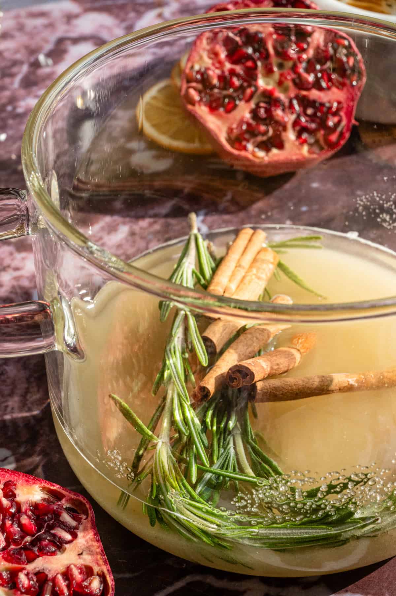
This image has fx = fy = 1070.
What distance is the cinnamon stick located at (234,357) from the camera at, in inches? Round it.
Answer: Looks like 14 in.
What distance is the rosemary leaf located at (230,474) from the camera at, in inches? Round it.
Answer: Looks like 14 in.
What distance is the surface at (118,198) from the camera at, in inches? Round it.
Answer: Looks like 20 in.
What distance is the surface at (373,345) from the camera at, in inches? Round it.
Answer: Looks like 14 in.
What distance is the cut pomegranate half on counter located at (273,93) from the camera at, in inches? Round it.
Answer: Looks like 21 in.
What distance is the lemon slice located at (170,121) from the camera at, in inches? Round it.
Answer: Looks like 20 in.
